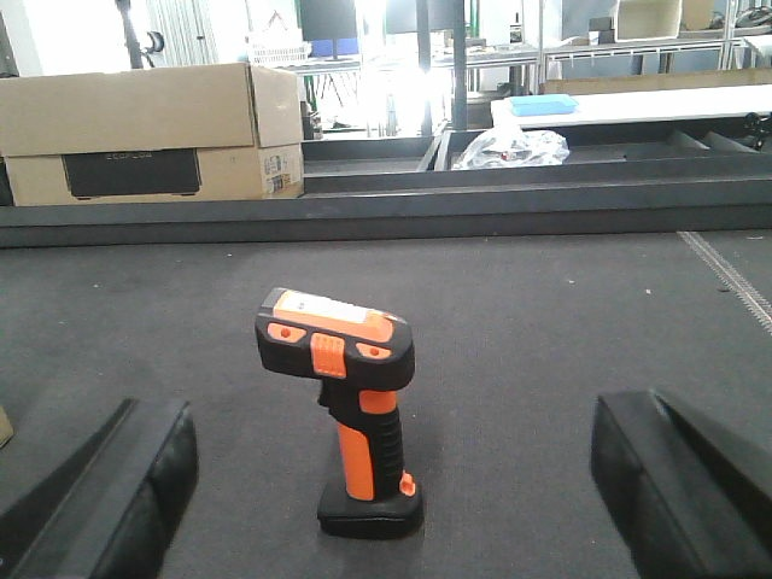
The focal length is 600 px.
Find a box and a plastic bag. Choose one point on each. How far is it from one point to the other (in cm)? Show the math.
Box: at (188, 133), depth ≈ 102.0 cm
Plastic bag: at (502, 147), depth ≈ 166.3 cm
Difference in the image plane ≈ 66.7 cm
Depth difference = 166.3 - 102.0 = 64.3 cm
Total distance = √(difference in the image plane² + depth difference²) = √(66.7² + 64.3²) = 92.6 cm
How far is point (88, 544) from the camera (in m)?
0.07
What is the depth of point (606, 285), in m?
0.79
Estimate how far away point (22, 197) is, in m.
1.10
